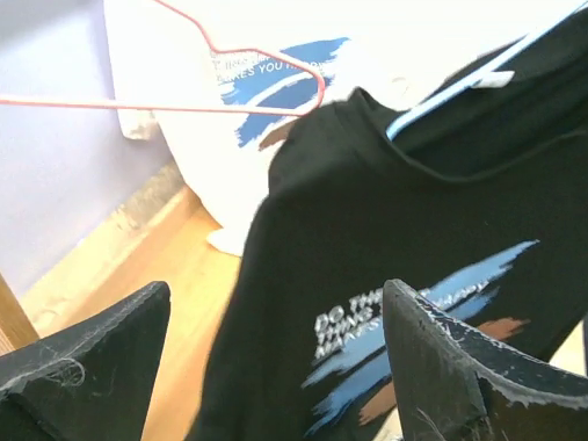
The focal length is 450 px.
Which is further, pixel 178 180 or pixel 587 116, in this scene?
pixel 178 180

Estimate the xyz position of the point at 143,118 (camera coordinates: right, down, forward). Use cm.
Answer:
(-21.4, -14.4, 63.9)

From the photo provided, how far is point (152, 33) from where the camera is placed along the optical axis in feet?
1.862

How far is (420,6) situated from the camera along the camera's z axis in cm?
53.0

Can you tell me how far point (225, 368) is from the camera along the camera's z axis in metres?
0.279

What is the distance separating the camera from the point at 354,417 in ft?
1.382

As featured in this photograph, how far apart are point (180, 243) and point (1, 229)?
22.3cm

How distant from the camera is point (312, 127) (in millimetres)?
242

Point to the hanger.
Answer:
(459, 87)

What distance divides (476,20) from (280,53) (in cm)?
32.2

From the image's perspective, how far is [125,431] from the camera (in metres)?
0.110

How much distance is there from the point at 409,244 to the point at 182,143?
1.448 feet

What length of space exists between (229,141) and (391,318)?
580 mm

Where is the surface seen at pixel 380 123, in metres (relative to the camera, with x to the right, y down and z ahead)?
(0.044, -0.049, 0.226)

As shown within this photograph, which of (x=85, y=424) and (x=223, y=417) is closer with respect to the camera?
(x=85, y=424)

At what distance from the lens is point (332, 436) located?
16.77 inches

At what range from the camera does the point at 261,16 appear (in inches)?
22.42

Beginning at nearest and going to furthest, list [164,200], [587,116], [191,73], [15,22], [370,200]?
[370,200] < [587,116] < [15,22] < [191,73] < [164,200]
